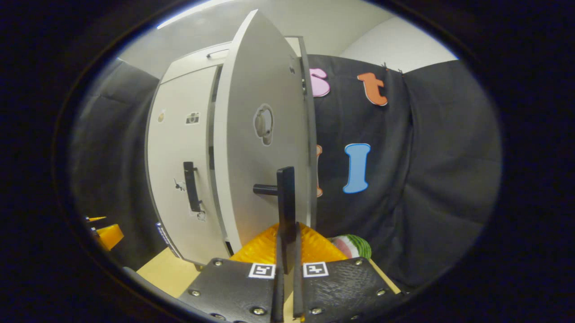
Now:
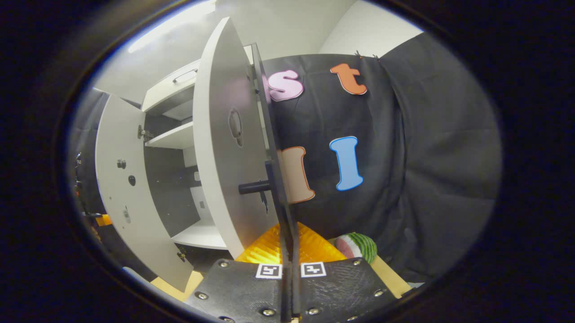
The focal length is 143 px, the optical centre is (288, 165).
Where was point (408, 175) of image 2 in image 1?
[407, 188]
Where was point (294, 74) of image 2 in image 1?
[323, 74]
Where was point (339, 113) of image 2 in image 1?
[359, 119]
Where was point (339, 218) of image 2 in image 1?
[338, 219]
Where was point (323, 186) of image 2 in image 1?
[331, 186]
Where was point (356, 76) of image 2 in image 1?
[379, 87]
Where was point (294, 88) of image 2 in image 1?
[321, 87]
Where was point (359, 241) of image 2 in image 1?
[357, 242]
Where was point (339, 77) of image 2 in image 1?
[364, 85]
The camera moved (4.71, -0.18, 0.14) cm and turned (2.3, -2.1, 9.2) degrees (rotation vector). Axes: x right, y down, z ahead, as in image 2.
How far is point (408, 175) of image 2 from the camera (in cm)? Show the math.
Same point in image 1: (407, 188)
Lens distortion: too large to triangulate
Estimated depth ≈ 34.3 cm
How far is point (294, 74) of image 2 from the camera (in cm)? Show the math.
Same point in image 1: (323, 74)
Lens distortion: too large to triangulate
Estimated depth ≈ 33.3 cm
